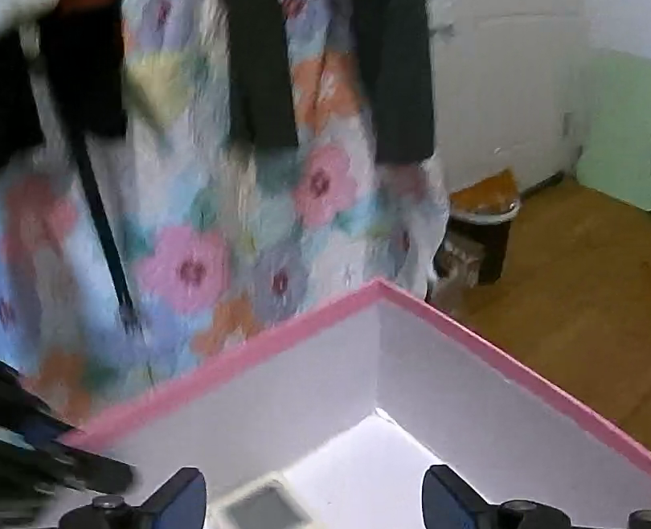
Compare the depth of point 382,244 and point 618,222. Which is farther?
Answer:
point 618,222
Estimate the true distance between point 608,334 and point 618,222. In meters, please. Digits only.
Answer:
0.71
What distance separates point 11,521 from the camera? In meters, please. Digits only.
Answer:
0.20
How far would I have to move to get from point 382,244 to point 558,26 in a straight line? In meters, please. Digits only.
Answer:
1.38
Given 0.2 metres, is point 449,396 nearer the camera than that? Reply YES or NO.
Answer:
NO
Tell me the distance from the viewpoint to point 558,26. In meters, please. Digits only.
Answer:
2.00
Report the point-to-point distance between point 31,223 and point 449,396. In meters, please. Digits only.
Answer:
0.72
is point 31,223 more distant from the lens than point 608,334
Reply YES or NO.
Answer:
NO
